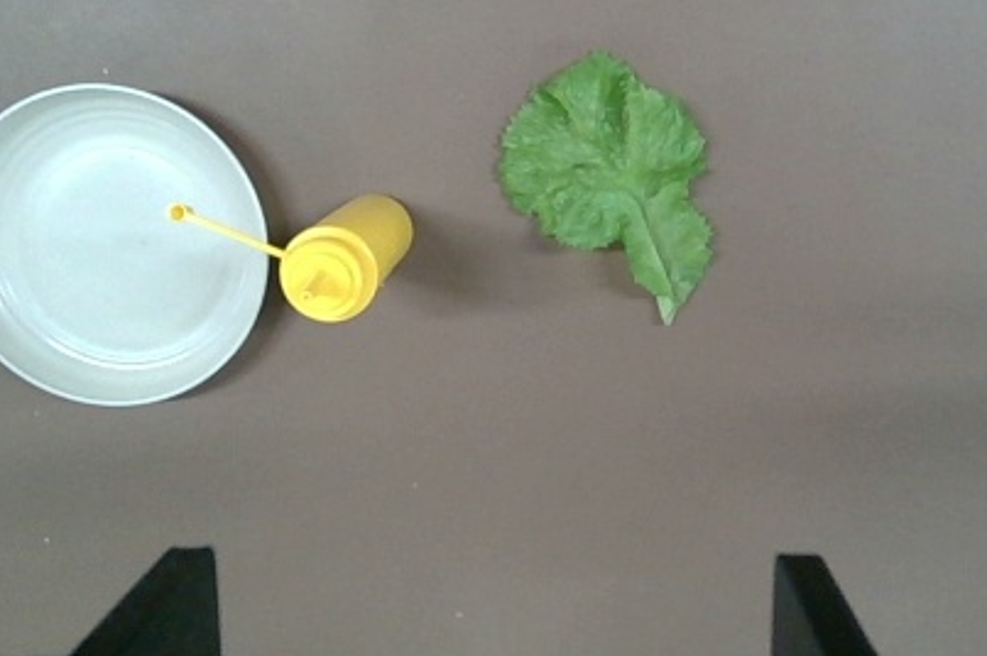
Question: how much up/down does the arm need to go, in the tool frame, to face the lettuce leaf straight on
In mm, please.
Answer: up: 59

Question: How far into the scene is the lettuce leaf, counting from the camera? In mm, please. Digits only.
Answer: 573

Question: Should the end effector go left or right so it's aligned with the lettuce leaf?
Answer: right

